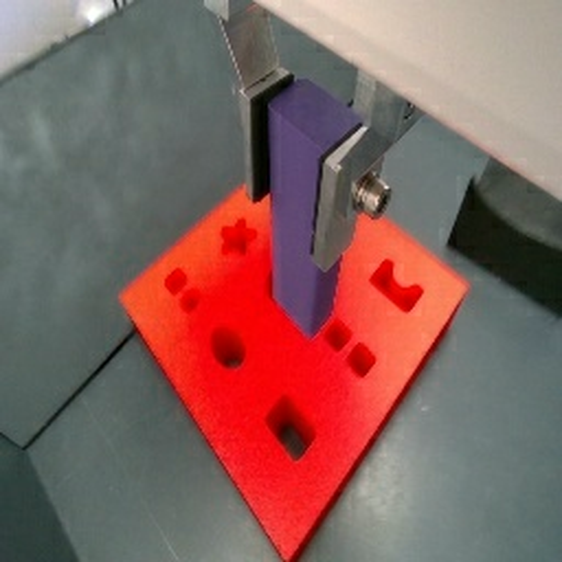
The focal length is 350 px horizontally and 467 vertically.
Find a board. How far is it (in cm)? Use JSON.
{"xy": [198, 385], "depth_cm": 28.0}
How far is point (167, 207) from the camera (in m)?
0.38
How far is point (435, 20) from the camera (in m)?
0.06
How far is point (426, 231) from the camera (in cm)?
40.1
